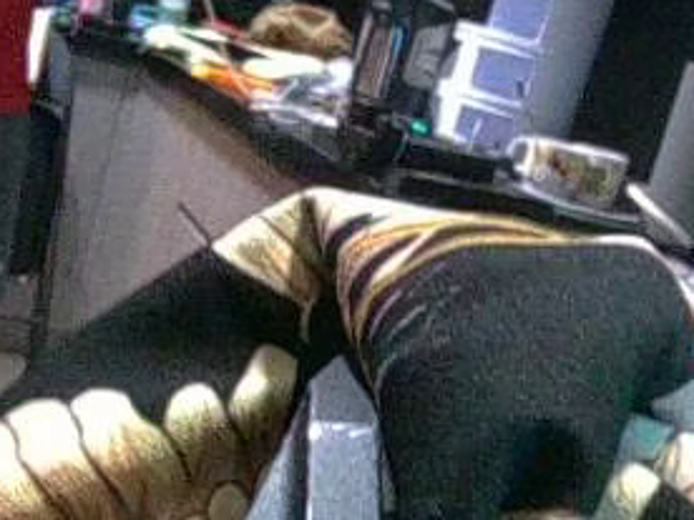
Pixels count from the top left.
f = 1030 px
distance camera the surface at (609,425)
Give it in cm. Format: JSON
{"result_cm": 7.6}
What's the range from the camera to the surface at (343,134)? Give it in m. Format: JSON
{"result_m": 1.224}
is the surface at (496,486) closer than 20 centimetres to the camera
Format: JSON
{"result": true}
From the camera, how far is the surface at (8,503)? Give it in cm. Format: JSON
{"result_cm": 11.3}
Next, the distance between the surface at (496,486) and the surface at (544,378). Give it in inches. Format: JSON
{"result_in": 0.3}
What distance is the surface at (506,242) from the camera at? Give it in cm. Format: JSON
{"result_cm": 9.2}
